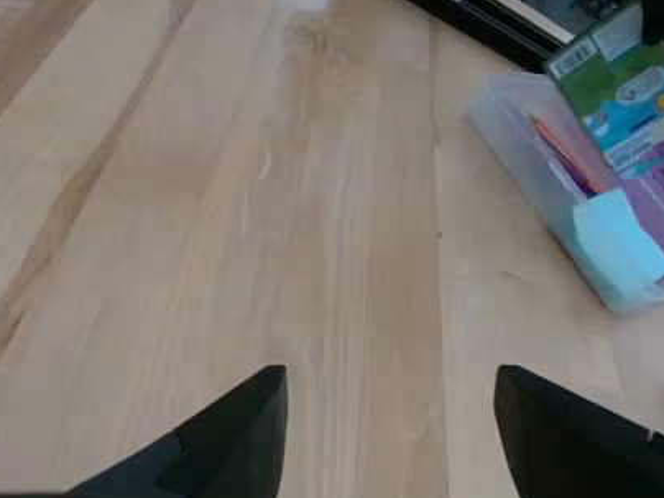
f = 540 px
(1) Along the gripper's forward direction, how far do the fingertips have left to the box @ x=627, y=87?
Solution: Along the tool axis, the box @ x=627, y=87 sits beyond the tool tip by 31.7 centimeters.
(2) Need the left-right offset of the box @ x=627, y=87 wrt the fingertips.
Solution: Seen from the wrist camera, the box @ x=627, y=87 is offset from the fingertips by 19.7 centimeters right.
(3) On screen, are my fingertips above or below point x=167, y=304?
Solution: The fingertips appear below point x=167, y=304 in the frame.
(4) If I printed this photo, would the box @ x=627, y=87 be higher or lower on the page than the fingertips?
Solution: The box @ x=627, y=87 is higher in the photo.
